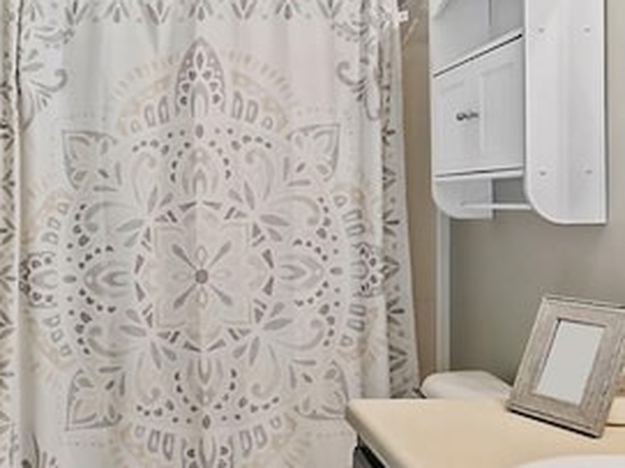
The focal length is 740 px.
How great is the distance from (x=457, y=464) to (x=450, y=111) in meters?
1.09

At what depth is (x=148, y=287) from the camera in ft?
7.18

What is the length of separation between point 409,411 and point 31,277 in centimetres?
129

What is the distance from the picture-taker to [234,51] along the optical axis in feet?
7.36

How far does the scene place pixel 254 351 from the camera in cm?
225

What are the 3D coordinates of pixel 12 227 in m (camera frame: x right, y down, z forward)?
(-0.89, -0.02, 2.09)

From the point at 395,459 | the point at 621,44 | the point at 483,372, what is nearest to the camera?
the point at 395,459

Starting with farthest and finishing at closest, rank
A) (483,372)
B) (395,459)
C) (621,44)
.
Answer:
(483,372), (621,44), (395,459)

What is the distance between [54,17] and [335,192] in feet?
3.27

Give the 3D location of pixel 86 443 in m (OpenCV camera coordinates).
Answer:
(-0.69, 0.64, 2.17)

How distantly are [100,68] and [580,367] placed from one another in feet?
5.08

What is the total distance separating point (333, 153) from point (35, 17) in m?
0.98

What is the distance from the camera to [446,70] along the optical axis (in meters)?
1.97

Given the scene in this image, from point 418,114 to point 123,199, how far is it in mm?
1014

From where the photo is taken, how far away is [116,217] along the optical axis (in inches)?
85.6

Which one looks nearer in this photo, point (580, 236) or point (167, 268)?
point (580, 236)

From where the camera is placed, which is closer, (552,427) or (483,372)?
(552,427)

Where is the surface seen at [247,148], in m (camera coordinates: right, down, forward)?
(-0.20, -0.26, 2.25)

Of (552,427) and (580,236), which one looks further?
(580,236)

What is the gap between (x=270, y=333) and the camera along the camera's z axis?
2.27m

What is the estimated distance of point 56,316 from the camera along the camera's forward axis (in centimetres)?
213

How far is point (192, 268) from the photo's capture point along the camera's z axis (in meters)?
2.22

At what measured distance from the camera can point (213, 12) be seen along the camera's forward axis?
7.30 feet
